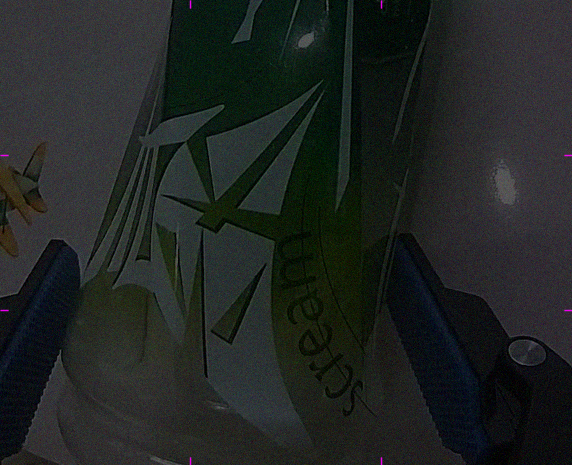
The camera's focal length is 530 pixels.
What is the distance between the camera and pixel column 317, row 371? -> Around 88 millimeters.
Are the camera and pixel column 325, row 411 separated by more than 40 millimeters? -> yep
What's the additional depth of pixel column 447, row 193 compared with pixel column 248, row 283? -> 48 millimeters more distance.
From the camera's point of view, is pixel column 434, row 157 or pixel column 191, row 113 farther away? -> It's pixel column 434, row 157.
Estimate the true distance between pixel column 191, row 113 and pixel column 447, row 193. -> It's about 74 millimeters.
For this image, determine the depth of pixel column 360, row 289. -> Its depth is about 94 millimeters.
